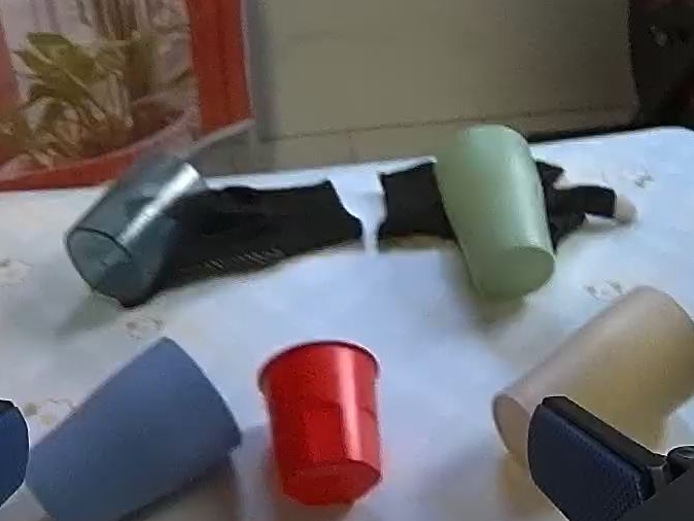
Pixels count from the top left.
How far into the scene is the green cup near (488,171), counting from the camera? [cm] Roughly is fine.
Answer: roughly 49 centimeters
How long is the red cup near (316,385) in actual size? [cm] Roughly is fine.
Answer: roughly 8 centimeters
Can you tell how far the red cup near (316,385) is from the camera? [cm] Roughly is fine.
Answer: roughly 37 centimeters
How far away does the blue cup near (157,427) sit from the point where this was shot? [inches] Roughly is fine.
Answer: roughly 14 inches
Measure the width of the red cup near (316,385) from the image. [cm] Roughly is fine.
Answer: roughly 5 centimeters
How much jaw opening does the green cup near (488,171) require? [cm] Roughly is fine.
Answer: roughly 6 centimeters
